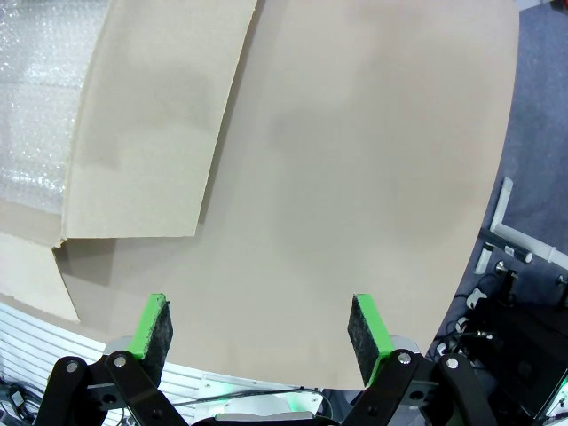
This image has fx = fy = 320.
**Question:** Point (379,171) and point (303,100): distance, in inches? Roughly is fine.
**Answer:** 4

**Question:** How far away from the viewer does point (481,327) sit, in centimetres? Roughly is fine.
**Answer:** 117

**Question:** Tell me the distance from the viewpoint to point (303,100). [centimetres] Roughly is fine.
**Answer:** 30

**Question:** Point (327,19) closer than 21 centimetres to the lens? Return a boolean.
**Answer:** false

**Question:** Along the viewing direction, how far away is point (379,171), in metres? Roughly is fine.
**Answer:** 0.33

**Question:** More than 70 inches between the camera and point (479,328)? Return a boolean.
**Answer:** false

